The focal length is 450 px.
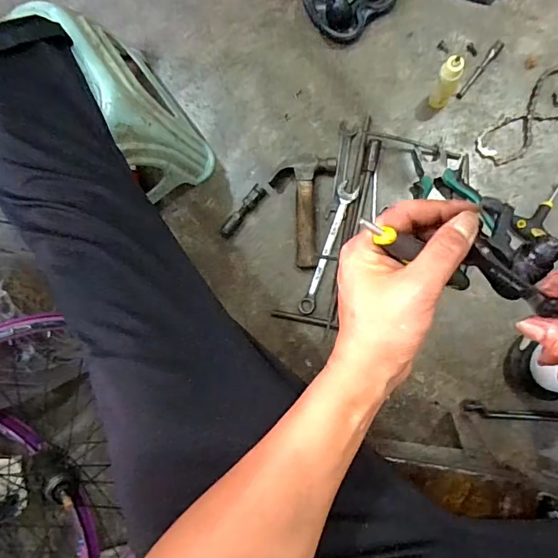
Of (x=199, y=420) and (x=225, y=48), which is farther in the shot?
(x=225, y=48)

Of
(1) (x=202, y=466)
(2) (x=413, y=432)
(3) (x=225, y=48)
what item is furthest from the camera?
(3) (x=225, y=48)

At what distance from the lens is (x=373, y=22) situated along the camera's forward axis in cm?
70.5

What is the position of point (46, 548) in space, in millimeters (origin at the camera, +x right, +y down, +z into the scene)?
(-396, 458, 761)

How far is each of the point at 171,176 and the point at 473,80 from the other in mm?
484

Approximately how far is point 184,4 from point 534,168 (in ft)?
2.051

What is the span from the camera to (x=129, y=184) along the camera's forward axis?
483mm

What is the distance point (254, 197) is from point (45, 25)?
34.3 centimetres

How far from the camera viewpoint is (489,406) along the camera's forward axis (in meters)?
0.670

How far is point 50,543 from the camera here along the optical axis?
761 mm

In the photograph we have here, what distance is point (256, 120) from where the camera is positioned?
739mm

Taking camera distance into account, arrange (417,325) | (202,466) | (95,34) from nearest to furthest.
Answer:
(417,325)
(202,466)
(95,34)

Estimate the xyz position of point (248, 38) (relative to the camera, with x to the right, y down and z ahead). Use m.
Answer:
(-0.050, -0.399, 0.743)

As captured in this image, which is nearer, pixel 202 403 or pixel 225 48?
pixel 202 403

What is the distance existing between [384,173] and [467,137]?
0.134 metres

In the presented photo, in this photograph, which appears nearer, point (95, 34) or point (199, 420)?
point (199, 420)

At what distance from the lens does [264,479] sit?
0.282 meters

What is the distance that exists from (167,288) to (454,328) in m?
0.444

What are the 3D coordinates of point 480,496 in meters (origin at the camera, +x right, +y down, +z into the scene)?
(0.183, 0.197, 0.406)

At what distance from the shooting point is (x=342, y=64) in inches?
28.33

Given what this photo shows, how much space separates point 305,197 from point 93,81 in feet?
1.064

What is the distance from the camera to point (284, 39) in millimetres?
737

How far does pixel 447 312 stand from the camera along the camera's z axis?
0.660m
